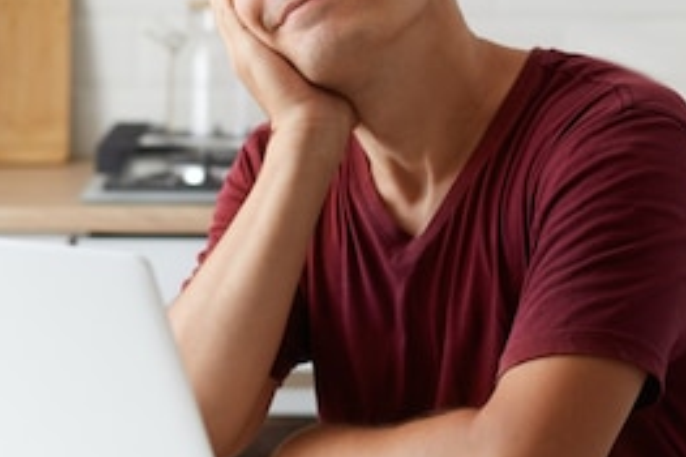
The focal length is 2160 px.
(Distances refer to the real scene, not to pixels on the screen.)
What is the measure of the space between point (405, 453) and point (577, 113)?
32cm

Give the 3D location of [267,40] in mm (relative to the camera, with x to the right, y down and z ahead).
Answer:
(-64, -158, 1811)

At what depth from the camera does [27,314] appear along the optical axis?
1.26 meters

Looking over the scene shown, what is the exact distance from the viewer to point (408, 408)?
1.80 metres

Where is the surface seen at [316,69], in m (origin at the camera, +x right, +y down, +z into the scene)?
(-0.02, -0.13, 1.78)

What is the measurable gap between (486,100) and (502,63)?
4 cm

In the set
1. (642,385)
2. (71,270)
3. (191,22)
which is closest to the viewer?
(71,270)

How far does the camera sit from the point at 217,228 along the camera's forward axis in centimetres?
200

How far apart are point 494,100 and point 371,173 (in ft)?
0.41

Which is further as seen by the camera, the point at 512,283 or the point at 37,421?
the point at 512,283

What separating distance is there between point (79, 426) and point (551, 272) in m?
0.47

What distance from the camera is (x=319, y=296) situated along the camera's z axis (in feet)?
6.09

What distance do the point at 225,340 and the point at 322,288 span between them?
13 cm

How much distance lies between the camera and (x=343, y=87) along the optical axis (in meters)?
1.80

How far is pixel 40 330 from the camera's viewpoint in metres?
1.27

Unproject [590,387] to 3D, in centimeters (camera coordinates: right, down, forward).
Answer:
(18, 11, 157)

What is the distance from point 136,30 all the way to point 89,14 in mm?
79

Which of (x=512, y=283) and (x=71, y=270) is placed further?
(x=512, y=283)

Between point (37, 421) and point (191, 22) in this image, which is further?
point (191, 22)

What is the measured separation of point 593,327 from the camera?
1579 millimetres

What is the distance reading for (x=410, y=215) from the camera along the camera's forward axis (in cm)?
182

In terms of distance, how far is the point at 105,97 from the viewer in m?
3.45

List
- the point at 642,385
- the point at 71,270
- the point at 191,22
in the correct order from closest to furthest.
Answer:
the point at 71,270 → the point at 642,385 → the point at 191,22
